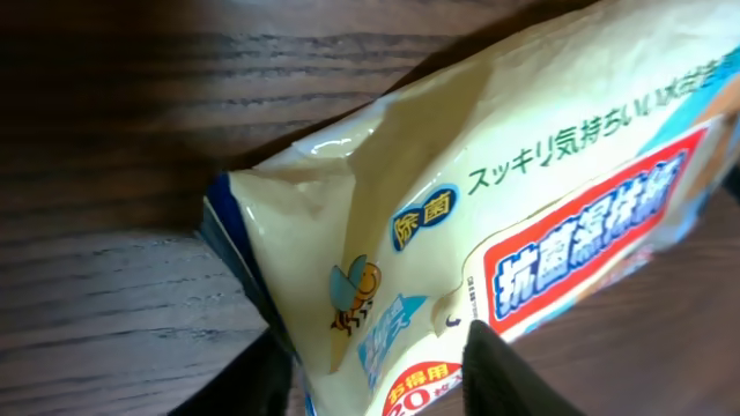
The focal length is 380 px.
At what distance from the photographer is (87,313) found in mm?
96

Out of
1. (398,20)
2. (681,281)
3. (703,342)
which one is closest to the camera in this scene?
(398,20)

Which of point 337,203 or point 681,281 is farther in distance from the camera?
point 681,281

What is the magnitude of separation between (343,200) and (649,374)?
384mm

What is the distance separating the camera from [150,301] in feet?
0.33

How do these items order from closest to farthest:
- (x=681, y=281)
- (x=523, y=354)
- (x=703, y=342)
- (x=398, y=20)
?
(x=398, y=20) → (x=523, y=354) → (x=681, y=281) → (x=703, y=342)

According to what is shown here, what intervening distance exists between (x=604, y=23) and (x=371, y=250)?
8.2cm

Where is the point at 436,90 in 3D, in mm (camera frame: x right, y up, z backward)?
(18, 33, -104)

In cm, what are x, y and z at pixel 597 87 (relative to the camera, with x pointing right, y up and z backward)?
(5.7, 3.0, -9.3)

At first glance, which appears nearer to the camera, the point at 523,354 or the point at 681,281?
the point at 523,354

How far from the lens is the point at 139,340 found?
106mm

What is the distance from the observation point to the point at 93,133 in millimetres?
79

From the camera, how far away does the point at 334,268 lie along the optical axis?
0.10 metres

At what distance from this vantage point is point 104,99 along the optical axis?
0.08 meters

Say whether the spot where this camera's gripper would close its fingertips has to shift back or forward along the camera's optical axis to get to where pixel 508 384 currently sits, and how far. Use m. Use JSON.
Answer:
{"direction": "back", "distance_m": 0.031}

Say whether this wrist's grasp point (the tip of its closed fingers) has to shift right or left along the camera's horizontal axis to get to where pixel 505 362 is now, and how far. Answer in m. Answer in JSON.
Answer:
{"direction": "right", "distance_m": 0.026}

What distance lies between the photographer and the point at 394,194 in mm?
101

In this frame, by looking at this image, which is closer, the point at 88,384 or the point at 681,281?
the point at 88,384

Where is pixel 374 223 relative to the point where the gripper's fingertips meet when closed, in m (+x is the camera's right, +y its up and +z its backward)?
(0.002, 0.030, -0.006)

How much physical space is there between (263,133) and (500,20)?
7.6 cm

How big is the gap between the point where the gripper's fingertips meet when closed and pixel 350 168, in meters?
0.05

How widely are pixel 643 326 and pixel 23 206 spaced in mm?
350

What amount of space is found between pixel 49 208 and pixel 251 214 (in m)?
0.04

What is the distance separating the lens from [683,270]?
0.857ft

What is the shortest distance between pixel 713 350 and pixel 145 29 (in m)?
0.56

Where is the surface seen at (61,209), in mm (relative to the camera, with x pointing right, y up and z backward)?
(-69, 0, -83)

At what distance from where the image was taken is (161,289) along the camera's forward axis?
0.333 feet
